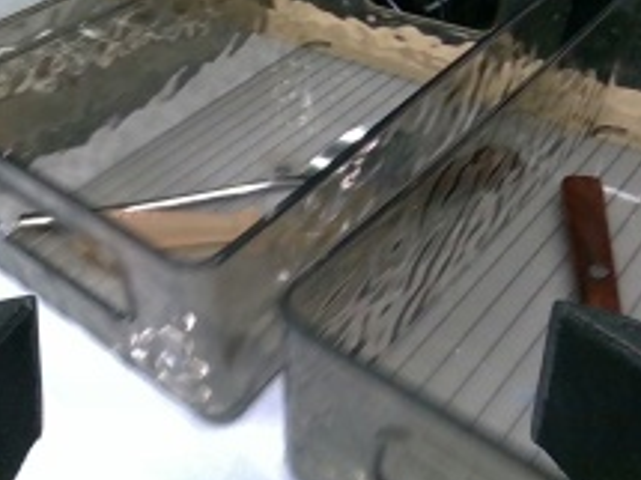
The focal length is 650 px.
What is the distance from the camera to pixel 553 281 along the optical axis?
0.876 feet

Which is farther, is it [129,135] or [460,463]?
[129,135]

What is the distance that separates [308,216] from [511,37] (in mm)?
133

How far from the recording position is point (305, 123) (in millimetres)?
354

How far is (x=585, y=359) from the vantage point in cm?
9.3

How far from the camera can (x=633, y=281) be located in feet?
0.89

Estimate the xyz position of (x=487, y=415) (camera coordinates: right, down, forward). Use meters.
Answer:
(0.054, 0.058, 0.219)

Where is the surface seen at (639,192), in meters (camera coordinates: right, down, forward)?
(0.140, -0.020, 0.314)

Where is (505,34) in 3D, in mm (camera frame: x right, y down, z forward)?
(70, -79, 269)

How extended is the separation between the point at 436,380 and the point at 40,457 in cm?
13.7

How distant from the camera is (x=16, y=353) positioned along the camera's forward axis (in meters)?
0.08

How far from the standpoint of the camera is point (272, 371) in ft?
0.72

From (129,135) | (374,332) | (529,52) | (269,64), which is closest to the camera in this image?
(374,332)

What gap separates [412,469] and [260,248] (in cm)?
6.9

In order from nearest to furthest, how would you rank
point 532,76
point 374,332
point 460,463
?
point 460,463, point 374,332, point 532,76

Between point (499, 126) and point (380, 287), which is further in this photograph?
point (499, 126)

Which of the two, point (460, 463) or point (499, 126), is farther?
point (499, 126)

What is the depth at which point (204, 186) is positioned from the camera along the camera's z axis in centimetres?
31.2

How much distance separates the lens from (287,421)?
0.591 feet

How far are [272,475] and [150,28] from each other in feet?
0.82

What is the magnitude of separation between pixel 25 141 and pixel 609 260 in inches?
10.19

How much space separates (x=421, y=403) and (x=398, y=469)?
0.03 m

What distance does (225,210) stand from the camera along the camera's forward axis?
297 millimetres
